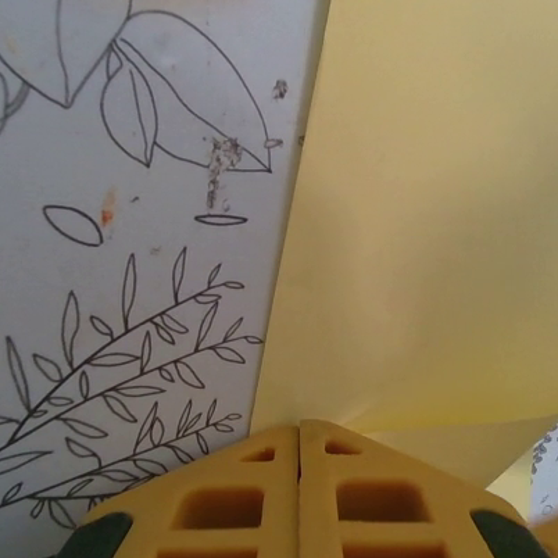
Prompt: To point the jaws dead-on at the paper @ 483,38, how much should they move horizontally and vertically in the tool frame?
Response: Right: 1.2 inches; up: 2.5 inches.

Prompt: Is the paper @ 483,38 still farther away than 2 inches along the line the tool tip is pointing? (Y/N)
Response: N.

